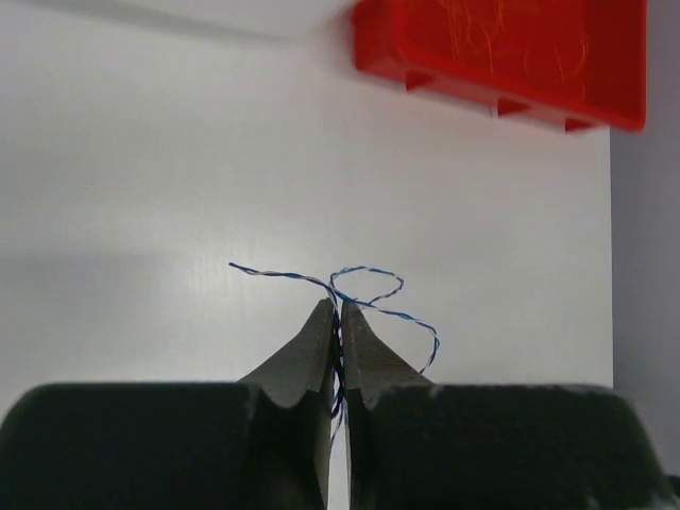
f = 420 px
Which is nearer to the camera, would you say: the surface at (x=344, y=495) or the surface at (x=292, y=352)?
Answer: The surface at (x=344, y=495) is in front.
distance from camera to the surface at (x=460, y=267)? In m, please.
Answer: Close to 0.481 m.
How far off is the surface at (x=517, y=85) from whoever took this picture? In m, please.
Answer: About 0.424 m from the camera.
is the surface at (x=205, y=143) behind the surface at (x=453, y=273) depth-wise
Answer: no
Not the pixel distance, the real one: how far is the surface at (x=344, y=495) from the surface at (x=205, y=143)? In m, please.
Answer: Close to 0.307 m.
